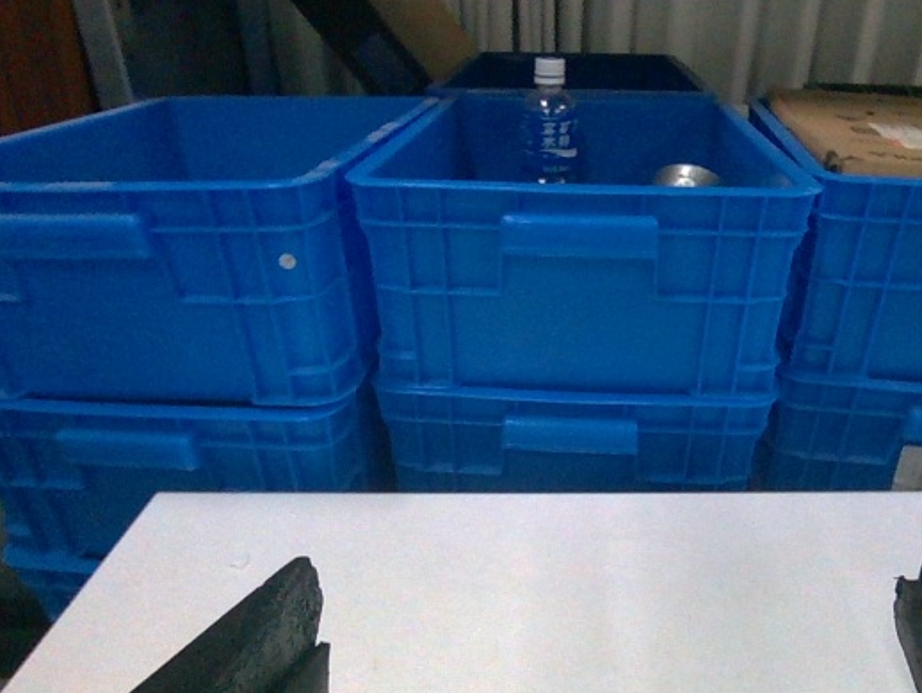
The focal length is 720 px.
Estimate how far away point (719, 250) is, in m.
0.480
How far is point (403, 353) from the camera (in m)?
0.534
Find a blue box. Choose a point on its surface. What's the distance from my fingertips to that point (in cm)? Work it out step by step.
Where the fingertips would meet: at (620, 569), depth ≈ 10.0 cm
Blue box: at (609, 284), depth ≈ 49.5 cm
Ahead = object depth - fingertip depth = 49.5 - 10.0 = 39.5 cm
Right of the fingertips ≈ 2.7 cm
Down from the fingertips ≈ -10.7 cm
Straight-line distance = √(ahead² + right² + down²) = √(39.5² + 2.7² + (-10.7)²) = 41.0 cm
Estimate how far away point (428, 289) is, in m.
0.505
